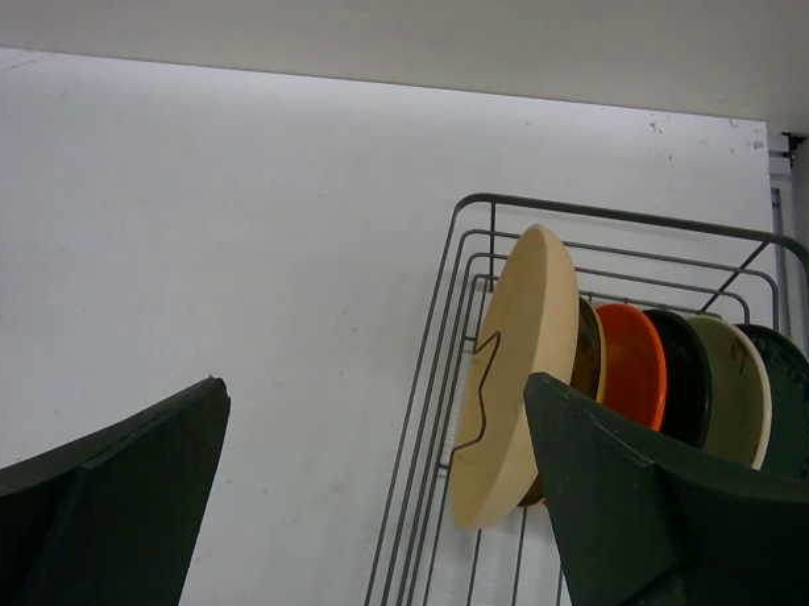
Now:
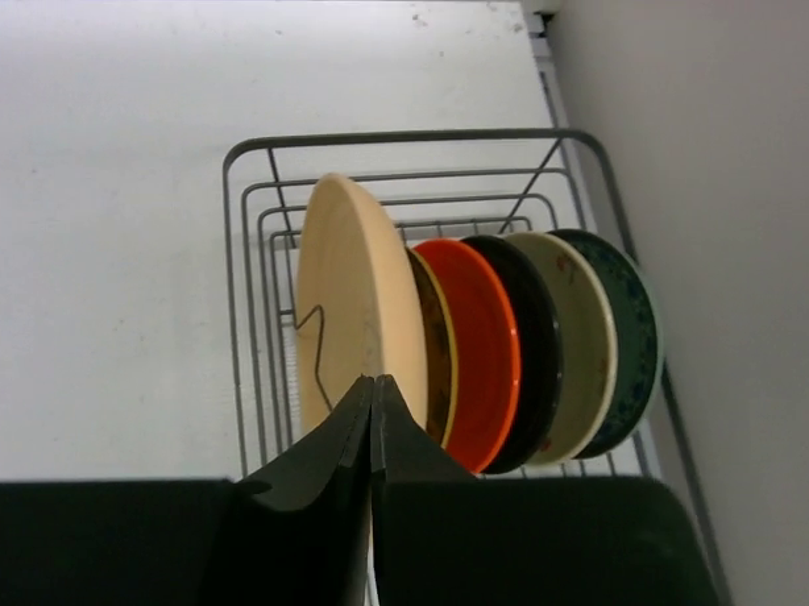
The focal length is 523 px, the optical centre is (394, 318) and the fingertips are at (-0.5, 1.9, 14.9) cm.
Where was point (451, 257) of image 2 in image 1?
[625, 321]
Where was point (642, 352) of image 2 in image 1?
[806, 458]
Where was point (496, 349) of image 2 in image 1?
[643, 413]
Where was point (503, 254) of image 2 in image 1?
[676, 331]
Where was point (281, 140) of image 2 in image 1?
[504, 198]
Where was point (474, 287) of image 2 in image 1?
[639, 353]
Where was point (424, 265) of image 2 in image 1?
[598, 322]
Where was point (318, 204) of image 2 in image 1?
[521, 250]
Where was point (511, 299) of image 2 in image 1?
[669, 370]
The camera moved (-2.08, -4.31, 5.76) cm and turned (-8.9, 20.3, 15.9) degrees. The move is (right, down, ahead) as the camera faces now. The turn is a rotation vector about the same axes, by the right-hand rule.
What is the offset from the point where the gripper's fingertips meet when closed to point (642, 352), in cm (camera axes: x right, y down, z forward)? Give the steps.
Same point in image 1: (806, 458)
Lens distortion: small
Corrected for the turn = (806, 458) rotated by (8.9, -20.3, -15.9) degrees = (569, 285)
Parallax in x = 569 - 642 = -73 px
Pixels from centre = 569 - 394 = 175 px
Depth = (focal length × move right - pixels from centre × move ahead) / parallax = (523 × (-2.08) - 175 × 5.76) / (-73) = (-1087.84 - 1008) / (-73) = -2095.84 / (-73) = 28.7 cm
Right of the camera = (x - centre x) × depth / focal length = (642 - 394) × 28.7 / 523 = 13.6 cm
Down from the camera = (y - centre y) × depth / focal length = (352 - 318) × 28.7 / 523 = 1.9 cm
Offset = (right, down, depth) - fingertips = (13.6, 1.9, 28.7) - (-0.5, 1.9, 14.9) = (14.1, 0.0, 13.8) cm
Would closing now pinch that exact spot? no
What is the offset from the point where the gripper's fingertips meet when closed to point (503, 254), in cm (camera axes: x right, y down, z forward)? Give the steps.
Same point in image 1: (676, 331)
Lens distortion: small
Corrected for the turn = (676, 331) rotated by (8.9, -20.3, -15.9) degrees = (455, 206)
Parallax in x = 455 - 503 = -48 px
Pixels from centre = 455 - 394 = 61 px
Depth = (focal length × move right - pixels from centre × move ahead) / parallax = (523 × (-2.08) - 61 × 5.76) / (-48) = (-1087.84 - 351.36) / (-48) = -1439.2 / (-48) = 30.0 cm
Right of the camera = (x - centre x) × depth / focal length = (503 - 394) × 30.0 / 523 = 6.3 cm
Down from the camera = (y - centre y) × depth / focal length = (254 - 318) × 30.0 / 523 = -3.7 cm
Offset = (right, down, depth) - fingertips = (6.3, -3.7, 30.0) - (-0.5, 1.9, 14.9) = (6.8, -5.6, 15.1) cm
Would closing now pinch that exact spot? no
